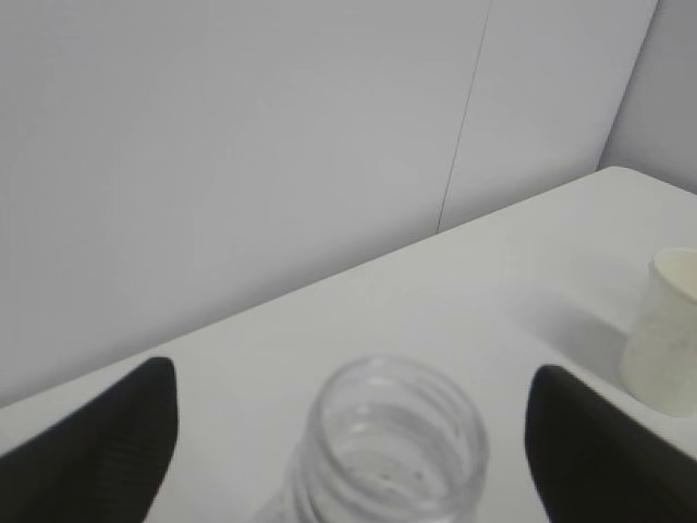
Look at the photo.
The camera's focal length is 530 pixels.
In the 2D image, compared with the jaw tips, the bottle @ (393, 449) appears lower.
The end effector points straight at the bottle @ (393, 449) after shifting 2.1 centimeters to the right and 13.5 centimeters down.
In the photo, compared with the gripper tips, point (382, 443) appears lower.
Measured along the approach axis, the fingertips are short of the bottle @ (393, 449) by 12.9 centimeters.
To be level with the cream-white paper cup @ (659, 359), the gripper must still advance 18.4 centimeters.
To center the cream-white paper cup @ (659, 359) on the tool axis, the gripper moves 18.7 centimeters to the right and 11.3 centimeters down.
